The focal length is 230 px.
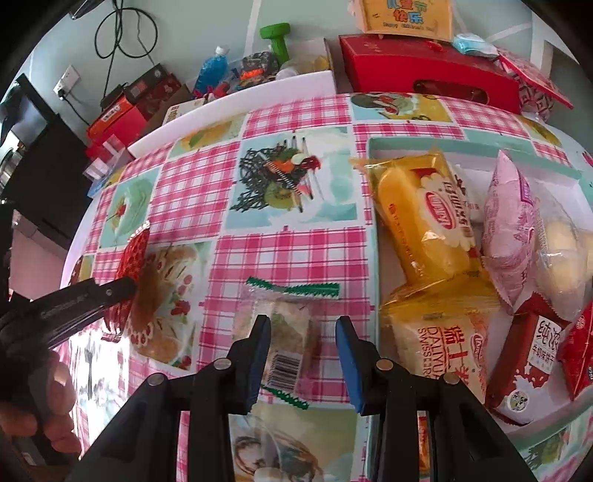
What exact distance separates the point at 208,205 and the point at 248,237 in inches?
2.68

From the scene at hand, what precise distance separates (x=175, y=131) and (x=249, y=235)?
288 mm

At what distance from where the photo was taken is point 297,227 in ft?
0.582

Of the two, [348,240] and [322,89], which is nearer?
[348,240]

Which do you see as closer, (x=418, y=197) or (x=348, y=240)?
(x=418, y=197)

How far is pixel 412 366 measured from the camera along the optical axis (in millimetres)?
94

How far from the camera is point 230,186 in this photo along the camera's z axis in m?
0.214

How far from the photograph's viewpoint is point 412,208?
9.7 cm

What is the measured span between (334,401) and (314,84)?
1.132ft

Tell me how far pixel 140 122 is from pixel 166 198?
0.363 metres

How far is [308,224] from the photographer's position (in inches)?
6.93

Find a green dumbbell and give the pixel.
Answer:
[276, 41]

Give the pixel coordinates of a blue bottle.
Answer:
(211, 69)

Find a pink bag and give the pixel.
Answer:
(512, 223)

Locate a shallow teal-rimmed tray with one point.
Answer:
(373,230)

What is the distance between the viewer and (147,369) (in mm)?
157

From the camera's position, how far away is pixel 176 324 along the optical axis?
0.167 metres

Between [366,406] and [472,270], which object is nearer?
[366,406]

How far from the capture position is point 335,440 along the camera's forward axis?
109 millimetres

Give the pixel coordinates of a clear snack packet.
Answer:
(293,323)

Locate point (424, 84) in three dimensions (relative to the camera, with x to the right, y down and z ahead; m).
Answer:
(0.196, -0.279, 0.238)

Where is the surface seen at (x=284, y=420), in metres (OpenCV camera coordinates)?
(-0.010, 0.103, 0.121)
